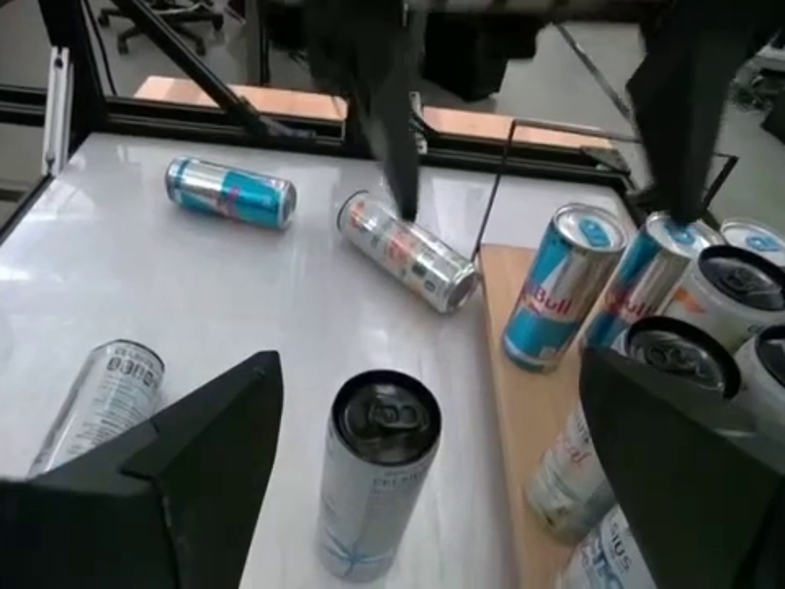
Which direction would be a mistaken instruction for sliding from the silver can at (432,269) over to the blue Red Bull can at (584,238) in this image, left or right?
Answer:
left
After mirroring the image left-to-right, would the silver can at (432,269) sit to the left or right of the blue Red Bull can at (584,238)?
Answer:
right
